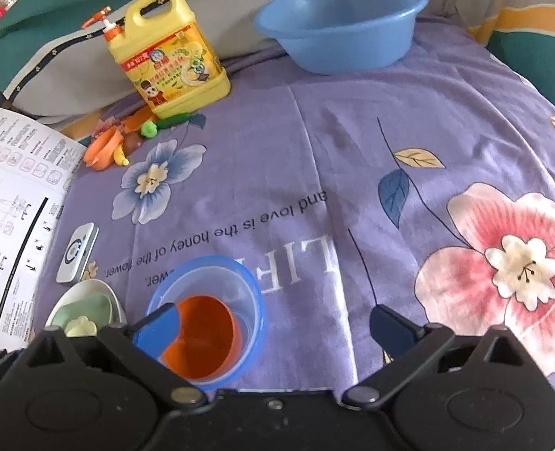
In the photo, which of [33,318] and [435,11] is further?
[435,11]

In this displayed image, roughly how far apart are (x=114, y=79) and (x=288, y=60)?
0.368 metres

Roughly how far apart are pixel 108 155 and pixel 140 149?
7.4cm

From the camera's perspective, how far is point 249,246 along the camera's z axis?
0.281m

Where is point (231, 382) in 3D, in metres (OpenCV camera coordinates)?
(-0.036, 0.123, 0.211)

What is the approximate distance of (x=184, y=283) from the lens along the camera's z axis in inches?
9.12

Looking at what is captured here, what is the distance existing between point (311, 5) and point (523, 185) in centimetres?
47.5

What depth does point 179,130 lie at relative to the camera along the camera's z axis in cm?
47.3

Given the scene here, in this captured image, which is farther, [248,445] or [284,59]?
[284,59]

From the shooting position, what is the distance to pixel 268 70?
484mm

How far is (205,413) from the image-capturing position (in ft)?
0.162

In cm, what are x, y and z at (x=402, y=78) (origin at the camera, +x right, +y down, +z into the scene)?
(16.8, -19.8, 34.6)

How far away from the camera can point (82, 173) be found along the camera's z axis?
1.788ft

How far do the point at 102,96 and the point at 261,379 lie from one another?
644 mm

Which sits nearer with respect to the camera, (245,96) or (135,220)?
(135,220)

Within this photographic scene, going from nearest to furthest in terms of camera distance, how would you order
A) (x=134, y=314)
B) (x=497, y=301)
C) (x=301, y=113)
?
1. (x=497, y=301)
2. (x=134, y=314)
3. (x=301, y=113)

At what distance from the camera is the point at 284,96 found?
1.350 feet

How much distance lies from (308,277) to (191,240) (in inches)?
5.49

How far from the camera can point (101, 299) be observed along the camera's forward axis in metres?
0.294

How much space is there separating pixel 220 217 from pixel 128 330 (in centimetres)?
22.9

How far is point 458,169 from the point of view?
240mm

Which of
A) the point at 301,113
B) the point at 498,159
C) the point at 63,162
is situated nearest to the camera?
the point at 498,159

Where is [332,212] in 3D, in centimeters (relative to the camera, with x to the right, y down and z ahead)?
(4.9, -1.1, 26.5)
